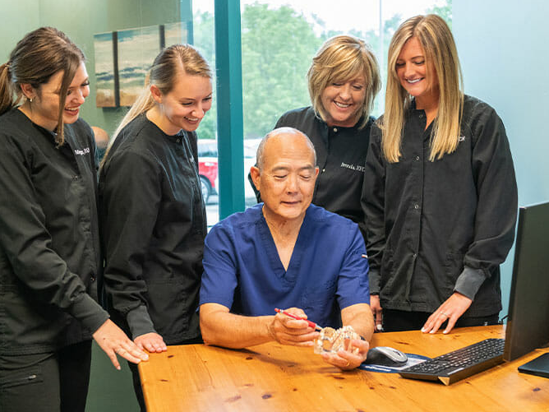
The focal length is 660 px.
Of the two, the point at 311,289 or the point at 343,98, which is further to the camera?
the point at 343,98

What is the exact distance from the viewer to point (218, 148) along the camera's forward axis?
11.7ft

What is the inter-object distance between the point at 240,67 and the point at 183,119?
1.36m

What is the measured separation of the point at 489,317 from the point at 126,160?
134 centimetres

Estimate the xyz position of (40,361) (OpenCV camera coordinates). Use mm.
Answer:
(-731, 486, 2053)

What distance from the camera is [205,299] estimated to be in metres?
2.04

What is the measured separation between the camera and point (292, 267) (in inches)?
83.3

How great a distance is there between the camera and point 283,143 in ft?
6.96

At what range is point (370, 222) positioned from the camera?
2.51 meters

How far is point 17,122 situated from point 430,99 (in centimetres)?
142

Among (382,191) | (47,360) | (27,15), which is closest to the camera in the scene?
(47,360)

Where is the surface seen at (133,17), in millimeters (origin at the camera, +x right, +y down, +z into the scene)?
(-734, -980, 3416)

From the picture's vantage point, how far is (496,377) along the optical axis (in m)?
1.73

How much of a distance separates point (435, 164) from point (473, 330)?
583 millimetres

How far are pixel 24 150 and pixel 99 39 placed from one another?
1.57 m

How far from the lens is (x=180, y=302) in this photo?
88.1 inches

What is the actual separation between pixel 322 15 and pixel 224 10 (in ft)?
6.06

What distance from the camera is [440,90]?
231 centimetres

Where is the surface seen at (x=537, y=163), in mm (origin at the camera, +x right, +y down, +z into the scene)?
(1114, -181, 2789)

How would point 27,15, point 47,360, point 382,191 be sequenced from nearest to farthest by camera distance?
1. point 47,360
2. point 382,191
3. point 27,15

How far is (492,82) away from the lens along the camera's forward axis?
306 cm

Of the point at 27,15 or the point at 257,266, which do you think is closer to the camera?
the point at 257,266
